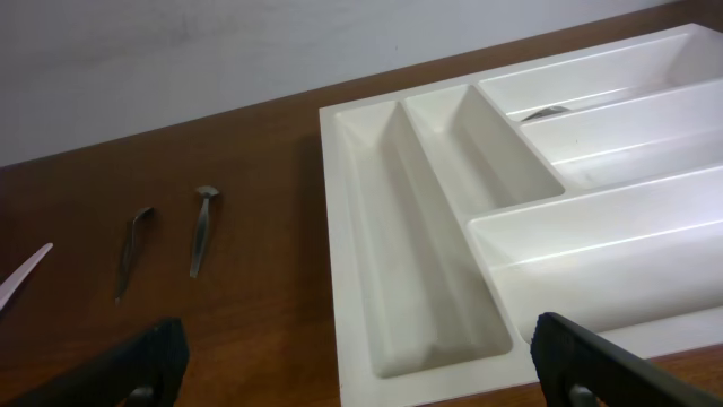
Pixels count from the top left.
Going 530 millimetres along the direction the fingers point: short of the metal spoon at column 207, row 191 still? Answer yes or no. no
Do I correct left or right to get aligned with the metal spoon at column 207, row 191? left
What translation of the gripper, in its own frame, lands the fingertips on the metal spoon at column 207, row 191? left by 182 millimetres, then down by 102 millimetres, then forward by 318 millimetres
